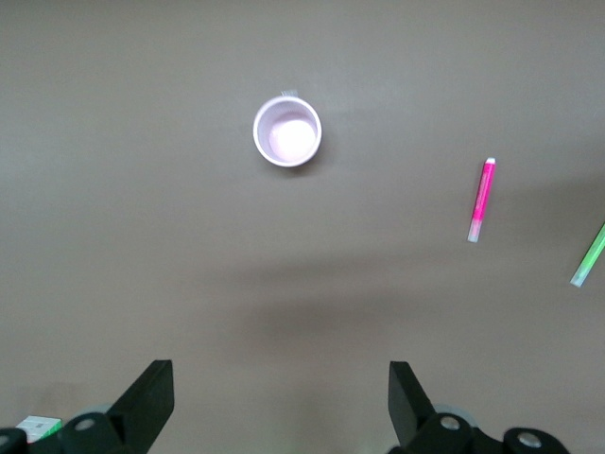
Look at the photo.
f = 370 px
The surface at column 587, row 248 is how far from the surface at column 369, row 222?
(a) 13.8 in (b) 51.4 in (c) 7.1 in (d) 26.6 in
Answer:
a
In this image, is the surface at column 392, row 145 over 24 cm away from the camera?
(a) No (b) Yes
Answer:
b
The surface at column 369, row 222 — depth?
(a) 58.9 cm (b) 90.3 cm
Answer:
a
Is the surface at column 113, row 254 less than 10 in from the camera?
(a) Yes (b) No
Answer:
b
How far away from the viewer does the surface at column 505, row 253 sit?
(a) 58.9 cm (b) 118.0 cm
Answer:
a
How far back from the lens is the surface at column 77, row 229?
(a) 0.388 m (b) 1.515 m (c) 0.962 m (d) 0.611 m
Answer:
d
